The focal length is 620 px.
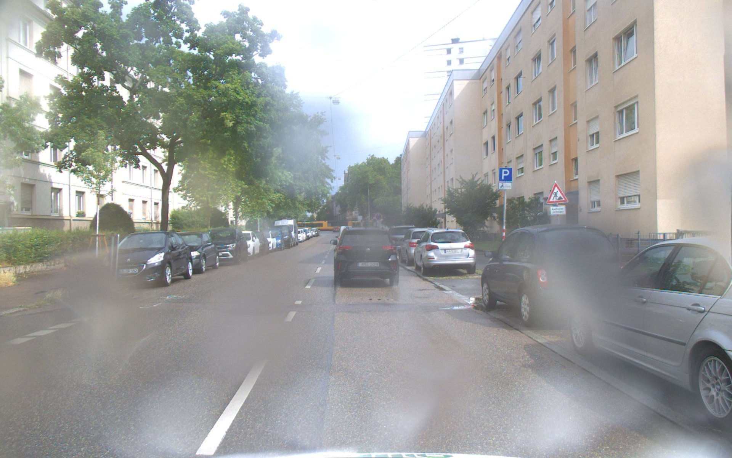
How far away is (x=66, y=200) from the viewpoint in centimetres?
3974

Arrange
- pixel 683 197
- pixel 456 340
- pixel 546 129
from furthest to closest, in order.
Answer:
pixel 546 129 > pixel 683 197 > pixel 456 340

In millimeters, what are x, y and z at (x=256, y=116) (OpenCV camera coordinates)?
(-5311, -4763, 28186)

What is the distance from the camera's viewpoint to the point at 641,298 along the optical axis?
19.7 feet

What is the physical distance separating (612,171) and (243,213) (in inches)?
1682

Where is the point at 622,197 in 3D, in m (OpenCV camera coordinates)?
(10.52, -1.13, 25.89)

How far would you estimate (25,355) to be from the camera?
7.29 meters

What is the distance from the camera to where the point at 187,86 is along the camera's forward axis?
112ft

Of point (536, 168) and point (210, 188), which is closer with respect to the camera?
point (536, 168)

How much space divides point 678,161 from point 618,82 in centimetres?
490

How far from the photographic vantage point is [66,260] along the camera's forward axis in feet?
77.6

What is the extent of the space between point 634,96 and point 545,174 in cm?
1293

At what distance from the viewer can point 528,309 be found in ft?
31.0

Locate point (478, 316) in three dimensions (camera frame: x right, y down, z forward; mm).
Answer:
(1818, 1492, 10510)

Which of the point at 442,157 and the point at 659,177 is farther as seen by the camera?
the point at 442,157

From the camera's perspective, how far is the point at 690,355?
5.13m

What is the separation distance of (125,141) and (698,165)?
2686 centimetres

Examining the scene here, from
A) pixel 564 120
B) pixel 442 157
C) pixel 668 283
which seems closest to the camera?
pixel 668 283

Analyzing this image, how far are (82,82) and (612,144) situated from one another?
89.3 feet

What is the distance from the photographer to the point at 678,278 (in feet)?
18.5

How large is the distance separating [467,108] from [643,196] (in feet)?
123

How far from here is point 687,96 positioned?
72.4 feet
